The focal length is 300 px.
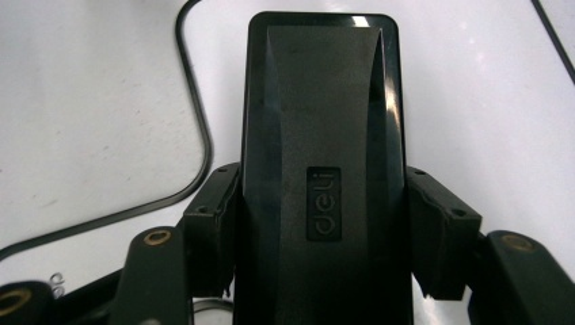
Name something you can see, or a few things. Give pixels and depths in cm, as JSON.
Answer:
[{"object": "black board eraser", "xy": [322, 122], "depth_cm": 7.9}]

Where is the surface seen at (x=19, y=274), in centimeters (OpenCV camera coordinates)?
(-9.5, 4.0, 10.4)

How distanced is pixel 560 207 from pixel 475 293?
9.3 cm

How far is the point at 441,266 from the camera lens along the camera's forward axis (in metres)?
0.062

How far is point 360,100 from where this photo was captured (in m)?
0.080

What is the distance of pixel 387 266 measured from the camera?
0.236 ft

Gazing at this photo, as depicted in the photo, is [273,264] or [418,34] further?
[418,34]

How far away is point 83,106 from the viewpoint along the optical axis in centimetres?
11.9

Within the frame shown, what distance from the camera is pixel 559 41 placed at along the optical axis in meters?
0.134

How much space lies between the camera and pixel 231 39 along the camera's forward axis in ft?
0.410

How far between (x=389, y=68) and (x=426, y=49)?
62 mm

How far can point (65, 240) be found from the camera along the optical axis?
107 mm

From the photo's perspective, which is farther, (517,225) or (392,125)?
(517,225)

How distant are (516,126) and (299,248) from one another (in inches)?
4.48

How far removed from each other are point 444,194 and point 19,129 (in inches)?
6.00

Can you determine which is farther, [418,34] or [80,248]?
[418,34]

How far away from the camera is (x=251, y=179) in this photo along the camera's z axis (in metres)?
0.078

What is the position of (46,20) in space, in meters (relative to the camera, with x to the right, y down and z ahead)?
(-0.103, -0.061, 0.125)
